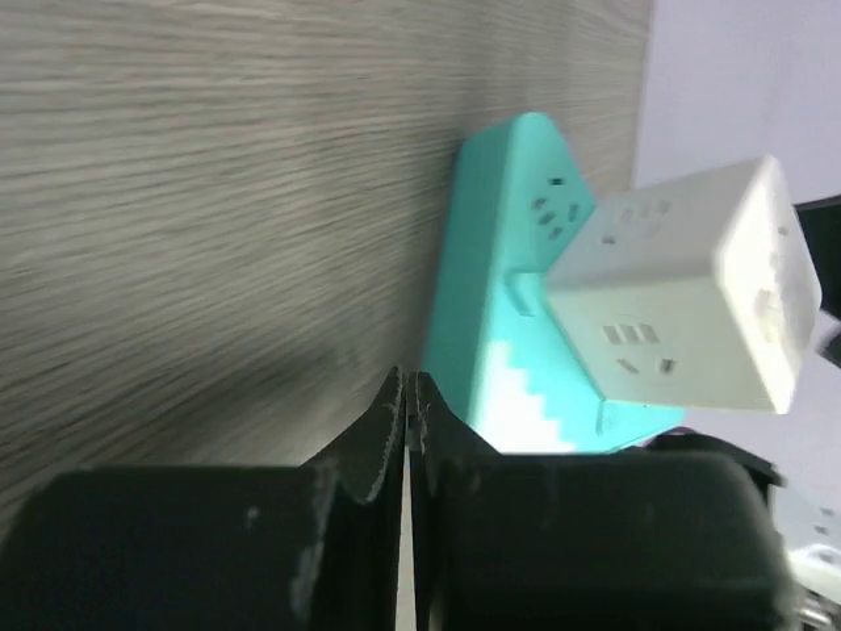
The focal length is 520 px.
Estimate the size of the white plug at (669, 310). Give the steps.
Physical size ≈ 9.0 cm
Edge pixels: (567, 336), (814, 274)
Size in pixels = √((814 - 567)² + (336 - 274)²) = 255 px
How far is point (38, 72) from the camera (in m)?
0.077
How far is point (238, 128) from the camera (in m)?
0.110
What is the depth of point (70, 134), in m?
0.082
